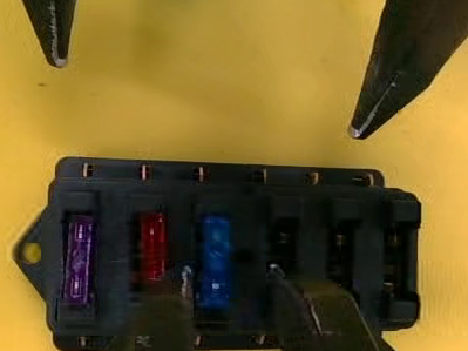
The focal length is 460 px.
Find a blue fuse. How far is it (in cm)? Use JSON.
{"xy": [216, 224], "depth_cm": 12.1}
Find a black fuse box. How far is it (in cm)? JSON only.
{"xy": [122, 223], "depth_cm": 12.0}
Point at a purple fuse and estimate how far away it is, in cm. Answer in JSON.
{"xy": [80, 242], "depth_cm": 11.7}
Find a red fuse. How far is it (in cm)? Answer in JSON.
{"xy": [153, 250], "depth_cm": 12.0}
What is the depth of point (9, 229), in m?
0.13
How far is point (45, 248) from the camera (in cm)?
12.2
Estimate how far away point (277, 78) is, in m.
0.14
